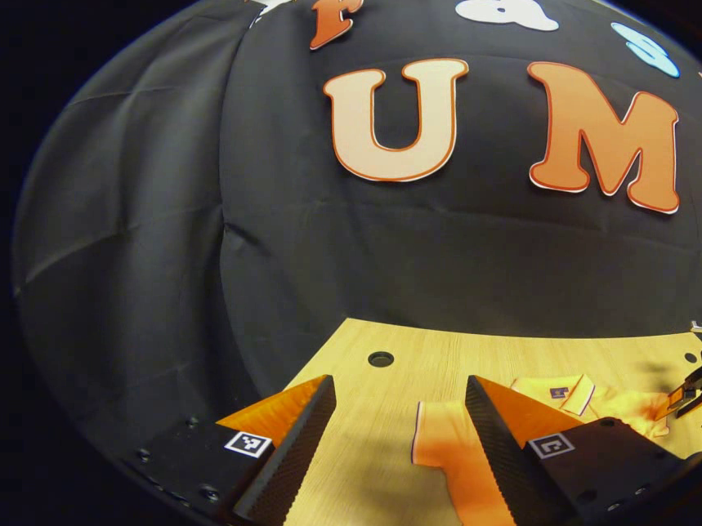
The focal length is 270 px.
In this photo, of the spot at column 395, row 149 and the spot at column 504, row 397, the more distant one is the spot at column 395, row 149.
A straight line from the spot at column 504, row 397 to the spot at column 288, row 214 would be 61.7 centimeters long.
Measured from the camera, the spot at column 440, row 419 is 33.8 centimeters away.
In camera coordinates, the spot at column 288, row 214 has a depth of 62.9 centimeters.
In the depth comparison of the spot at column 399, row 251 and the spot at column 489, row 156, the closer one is the spot at column 489, row 156.
